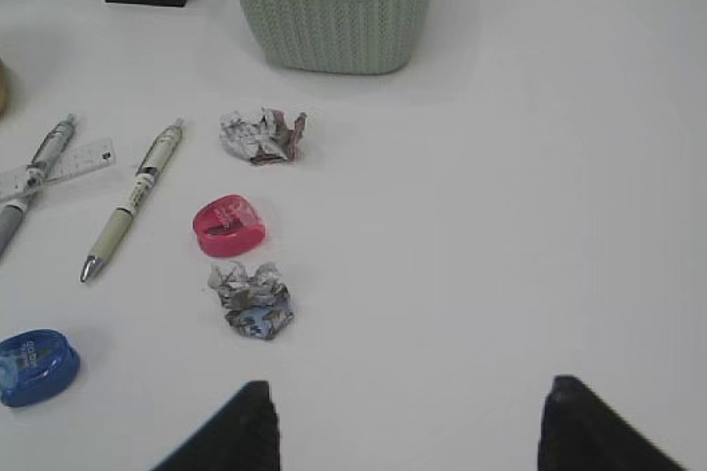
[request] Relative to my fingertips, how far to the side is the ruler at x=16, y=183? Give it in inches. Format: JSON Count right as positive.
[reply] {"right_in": -9.9}
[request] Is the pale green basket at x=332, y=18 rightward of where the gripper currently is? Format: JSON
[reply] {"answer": false}
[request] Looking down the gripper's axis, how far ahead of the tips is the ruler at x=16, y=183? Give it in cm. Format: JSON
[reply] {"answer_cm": 32.6}
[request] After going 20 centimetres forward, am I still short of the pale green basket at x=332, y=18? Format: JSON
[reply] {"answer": true}
